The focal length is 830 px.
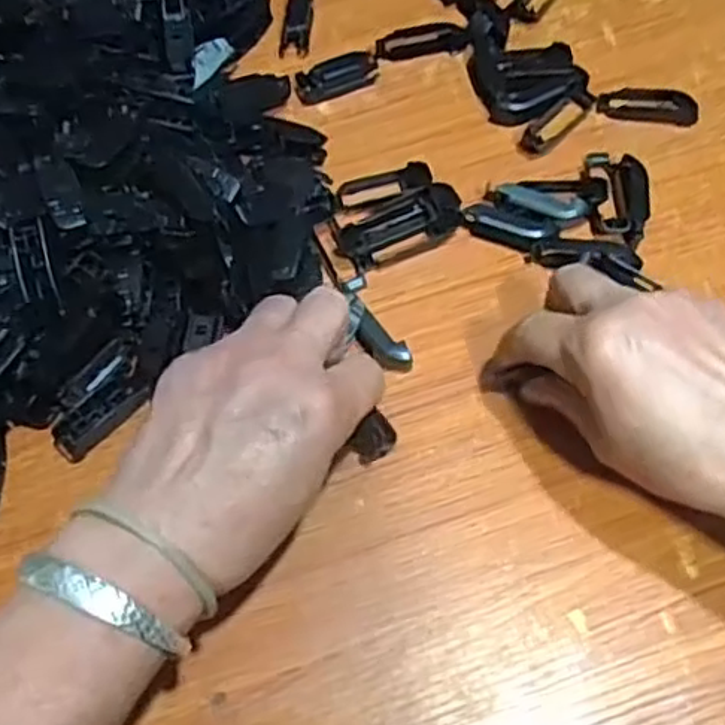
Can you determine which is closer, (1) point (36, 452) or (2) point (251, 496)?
(2) point (251, 496)

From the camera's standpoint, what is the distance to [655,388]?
1.027 feet

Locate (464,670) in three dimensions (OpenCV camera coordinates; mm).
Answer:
(44, 131, 357)

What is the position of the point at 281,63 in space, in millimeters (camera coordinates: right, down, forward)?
(-50, -185, 514)

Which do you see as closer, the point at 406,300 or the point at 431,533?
the point at 431,533

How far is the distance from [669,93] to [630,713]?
0.34 meters

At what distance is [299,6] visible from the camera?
0.52 meters

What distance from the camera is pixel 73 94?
1.375 ft

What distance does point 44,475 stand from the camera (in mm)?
397

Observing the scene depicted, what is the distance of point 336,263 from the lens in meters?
0.44

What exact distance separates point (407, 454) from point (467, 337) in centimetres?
7.0

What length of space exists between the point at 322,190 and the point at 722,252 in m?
0.22

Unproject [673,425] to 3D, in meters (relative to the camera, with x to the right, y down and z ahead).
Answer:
(0.114, 0.023, 0.308)

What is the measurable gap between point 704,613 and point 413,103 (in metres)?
0.32

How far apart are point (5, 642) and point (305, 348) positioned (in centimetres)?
14.7

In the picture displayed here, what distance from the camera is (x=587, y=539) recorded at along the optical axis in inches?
14.98

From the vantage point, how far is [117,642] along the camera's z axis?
0.890 feet

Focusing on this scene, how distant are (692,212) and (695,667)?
0.783ft

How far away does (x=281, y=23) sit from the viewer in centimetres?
52.3

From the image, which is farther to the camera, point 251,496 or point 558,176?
point 558,176

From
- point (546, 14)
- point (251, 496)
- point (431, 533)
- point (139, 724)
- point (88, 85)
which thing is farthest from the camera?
point (546, 14)

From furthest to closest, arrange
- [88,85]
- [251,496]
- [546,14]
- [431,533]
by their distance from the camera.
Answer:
[546,14] → [88,85] → [431,533] → [251,496]

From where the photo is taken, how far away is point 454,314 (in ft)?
1.42
